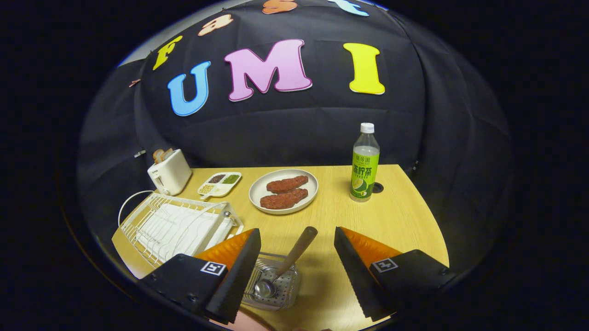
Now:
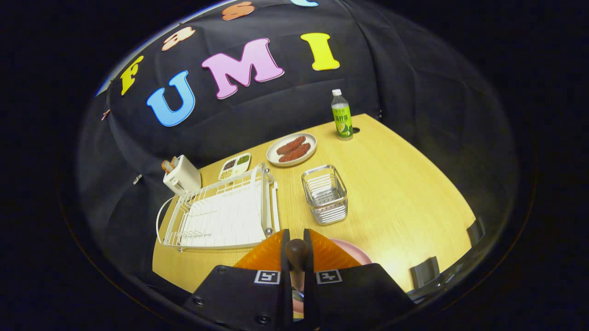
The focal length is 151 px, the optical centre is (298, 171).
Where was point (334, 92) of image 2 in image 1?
[363, 127]
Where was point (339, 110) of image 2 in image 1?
[363, 158]
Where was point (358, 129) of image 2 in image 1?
[381, 187]
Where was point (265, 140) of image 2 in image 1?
[266, 164]
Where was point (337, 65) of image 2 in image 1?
[381, 90]
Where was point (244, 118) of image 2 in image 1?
[251, 130]
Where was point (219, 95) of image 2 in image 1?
[231, 97]
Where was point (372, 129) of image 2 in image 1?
[398, 192]
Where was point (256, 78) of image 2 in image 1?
[277, 85]
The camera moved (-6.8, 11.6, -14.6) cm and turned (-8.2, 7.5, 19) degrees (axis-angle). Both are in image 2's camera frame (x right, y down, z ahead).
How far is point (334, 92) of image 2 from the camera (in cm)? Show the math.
In image 1: (363, 127)
Lens distortion: too large to triangulate
Estimated depth ~ 40.9 cm
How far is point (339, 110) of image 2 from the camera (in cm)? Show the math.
In image 1: (363, 158)
Lens distortion: too large to triangulate
Estimated depth ~ 43.7 cm
